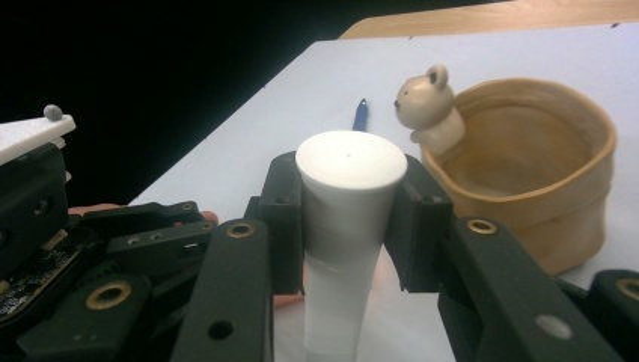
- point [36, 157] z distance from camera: 13 centimeters
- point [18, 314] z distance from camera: 11 centimeters
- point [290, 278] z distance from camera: 8 centimeters
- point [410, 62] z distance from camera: 37 centimeters
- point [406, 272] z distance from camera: 8 centimeters
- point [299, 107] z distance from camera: 42 centimeters
